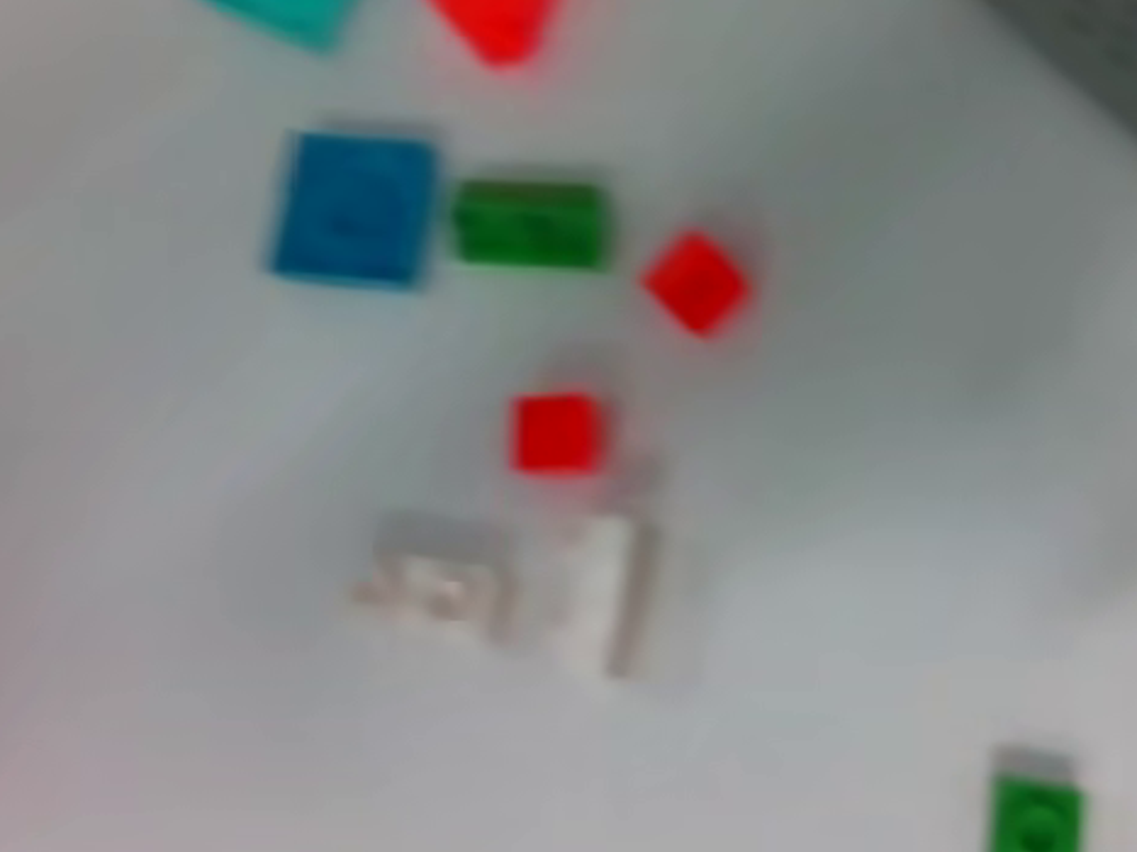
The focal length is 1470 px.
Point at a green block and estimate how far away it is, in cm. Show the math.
Position in the image: (1033, 833)
Edge pixels: (993, 834), (1080, 840)
Size in pixels = √((1080 − 993)² + (840 − 834)²) = 87 px
Real size ≈ 1.5 cm
Depth = focal length × real size ÷ size in pixels = 1470 × 1.5 ÷ 87 = 25.3 cm
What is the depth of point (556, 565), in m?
0.30
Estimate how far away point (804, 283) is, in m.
0.30
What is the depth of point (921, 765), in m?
0.28
